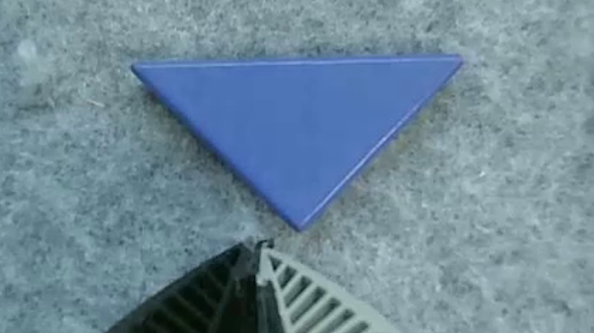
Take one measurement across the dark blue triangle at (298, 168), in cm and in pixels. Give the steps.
Actual size ≈ 3.1 cm
Edge pixels: (296, 58), (300, 229)
Size in the image = √((300 − 296)² + (229 − 58)²) = 171 px
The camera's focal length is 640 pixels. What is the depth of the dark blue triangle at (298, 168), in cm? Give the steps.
Distance from the camera = focal length × actual size / size in the image = 640 × 3.1 / 171 = 11.6 cm
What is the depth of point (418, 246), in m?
0.125
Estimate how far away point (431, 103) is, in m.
0.126
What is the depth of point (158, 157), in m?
0.128
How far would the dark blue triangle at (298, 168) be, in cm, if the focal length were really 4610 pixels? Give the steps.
Distance from the camera = focal length × actual size / size in the image = 4610 × 3.1 / 171 = 83.6 cm
